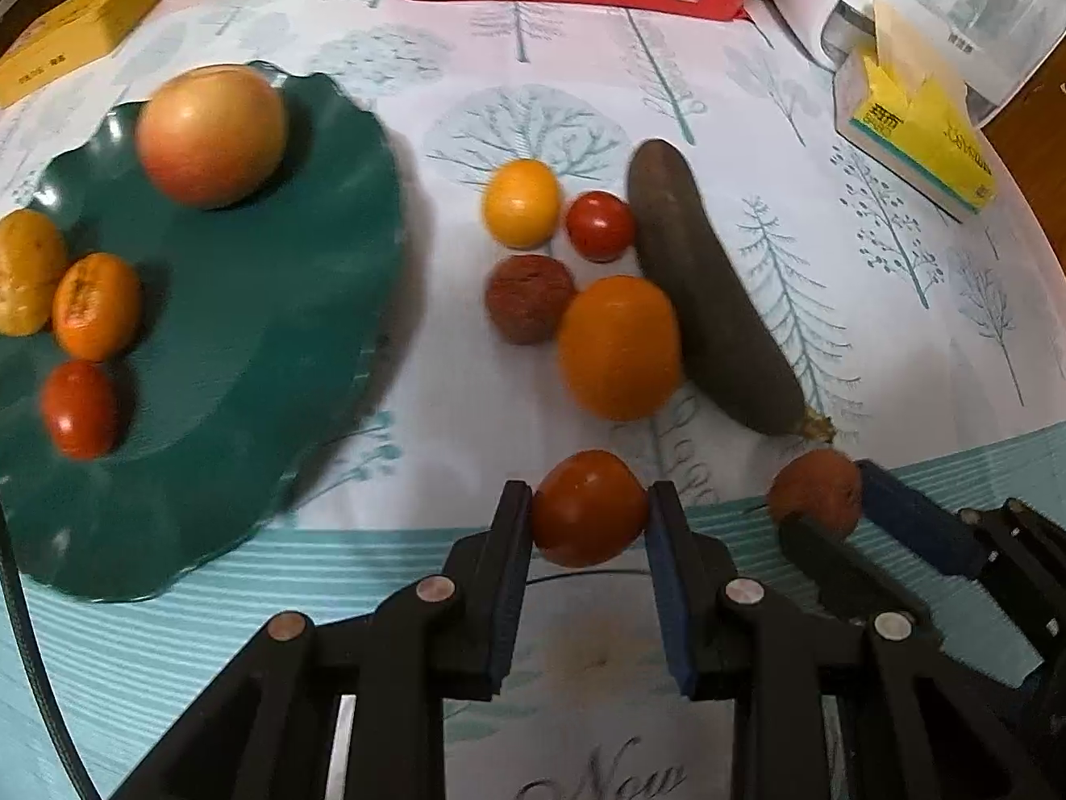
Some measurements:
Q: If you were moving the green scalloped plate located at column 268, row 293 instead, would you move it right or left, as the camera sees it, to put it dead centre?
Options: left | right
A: right
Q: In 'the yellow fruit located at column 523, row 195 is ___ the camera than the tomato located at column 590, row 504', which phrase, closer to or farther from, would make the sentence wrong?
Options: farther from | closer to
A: closer to
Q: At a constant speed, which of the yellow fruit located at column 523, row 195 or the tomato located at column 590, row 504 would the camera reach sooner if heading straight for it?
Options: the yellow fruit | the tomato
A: the tomato
